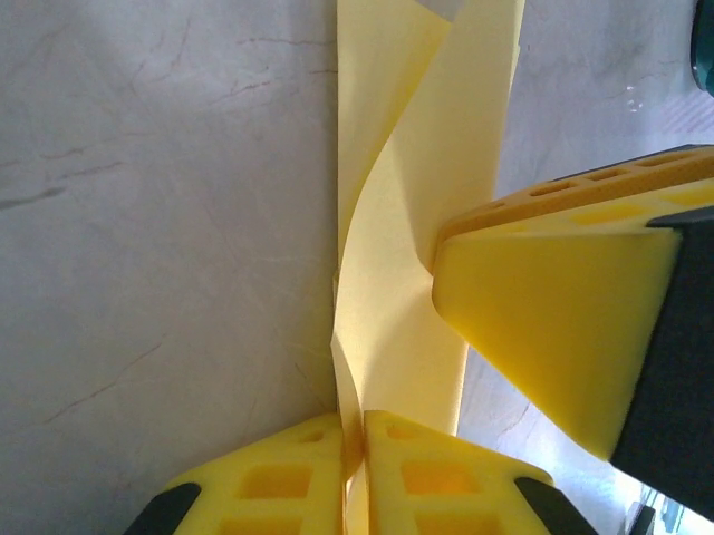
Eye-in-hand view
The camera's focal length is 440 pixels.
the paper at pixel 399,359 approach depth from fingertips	0.015 metres
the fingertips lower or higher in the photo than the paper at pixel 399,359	lower
